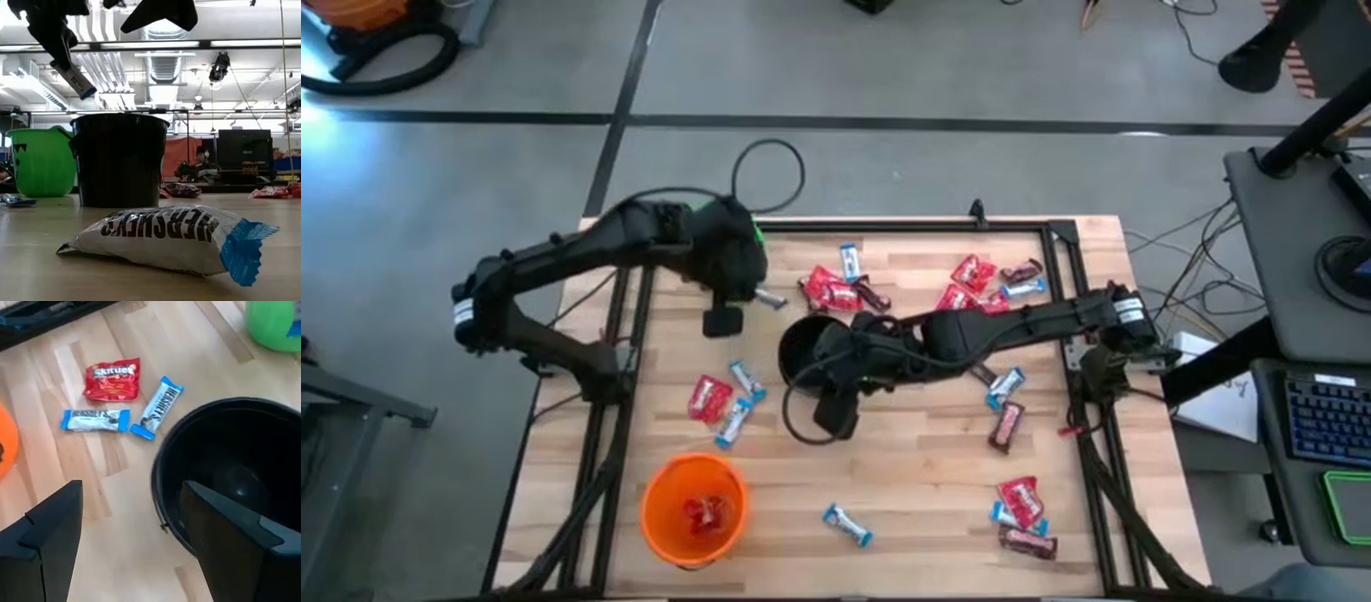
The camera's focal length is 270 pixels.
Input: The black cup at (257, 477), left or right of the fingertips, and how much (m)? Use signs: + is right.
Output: 0.158
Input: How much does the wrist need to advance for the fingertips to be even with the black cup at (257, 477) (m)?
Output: 0.192
